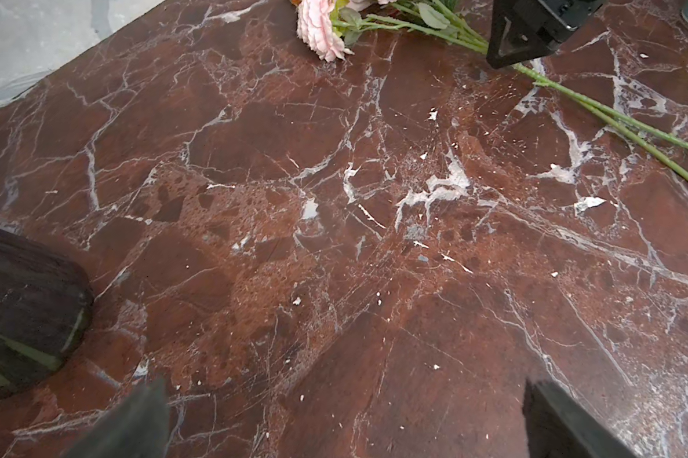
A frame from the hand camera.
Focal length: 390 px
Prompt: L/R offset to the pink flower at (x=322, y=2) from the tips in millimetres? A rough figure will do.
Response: For the pink flower at (x=322, y=2): 24 millimeters to the left.

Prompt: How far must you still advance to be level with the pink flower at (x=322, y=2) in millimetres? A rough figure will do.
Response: I'd say 380 millimeters.

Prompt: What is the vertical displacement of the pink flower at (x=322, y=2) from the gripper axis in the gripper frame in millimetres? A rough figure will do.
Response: A correction of 62 millimeters up.

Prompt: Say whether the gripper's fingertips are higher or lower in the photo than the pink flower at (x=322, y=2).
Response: In the photo, the gripper's fingertips appear lower than the pink flower at (x=322, y=2).

